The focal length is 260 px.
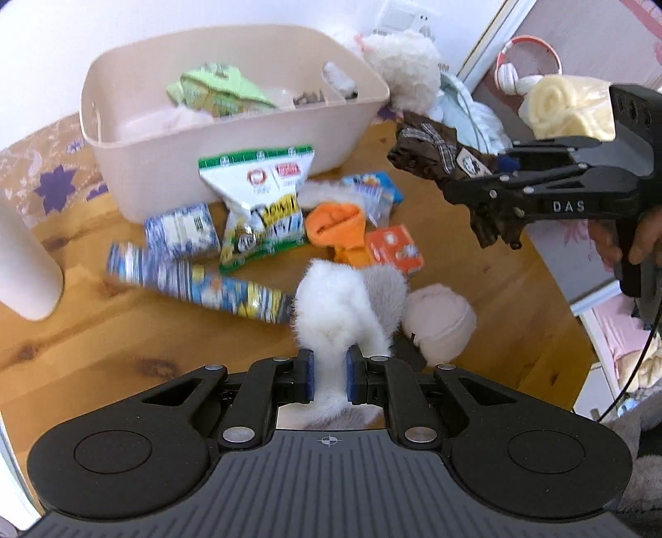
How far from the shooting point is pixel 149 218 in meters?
0.183

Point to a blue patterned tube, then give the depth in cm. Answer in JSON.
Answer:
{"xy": [194, 285], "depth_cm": 17.0}

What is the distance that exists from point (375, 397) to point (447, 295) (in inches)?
5.83

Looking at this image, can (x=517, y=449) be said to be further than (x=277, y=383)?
No

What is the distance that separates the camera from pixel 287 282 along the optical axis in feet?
0.708

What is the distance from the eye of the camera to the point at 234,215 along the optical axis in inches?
7.70

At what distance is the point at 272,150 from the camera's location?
191 mm

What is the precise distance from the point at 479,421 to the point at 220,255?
206mm

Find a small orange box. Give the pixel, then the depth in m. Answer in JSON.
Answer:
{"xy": [394, 250], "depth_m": 0.234}

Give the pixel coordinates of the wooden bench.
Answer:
(103, 343)

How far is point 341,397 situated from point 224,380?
5.7 centimetres

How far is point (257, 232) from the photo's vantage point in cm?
19.7

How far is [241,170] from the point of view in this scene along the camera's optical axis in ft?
0.595

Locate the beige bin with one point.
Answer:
(165, 167)

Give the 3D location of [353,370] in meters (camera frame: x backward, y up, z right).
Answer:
(-0.096, -0.036, 0.009)

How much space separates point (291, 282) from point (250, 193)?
82mm

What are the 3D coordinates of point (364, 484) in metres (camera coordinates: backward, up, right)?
(-0.039, -0.042, 0.007)

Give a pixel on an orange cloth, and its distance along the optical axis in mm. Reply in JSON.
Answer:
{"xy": [337, 225], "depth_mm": 228}

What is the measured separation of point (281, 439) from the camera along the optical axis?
5.3cm

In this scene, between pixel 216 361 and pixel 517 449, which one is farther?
pixel 216 361

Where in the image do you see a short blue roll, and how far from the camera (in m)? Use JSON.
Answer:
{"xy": [181, 230], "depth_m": 0.188}

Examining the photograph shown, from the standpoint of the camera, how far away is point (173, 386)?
0.071 m
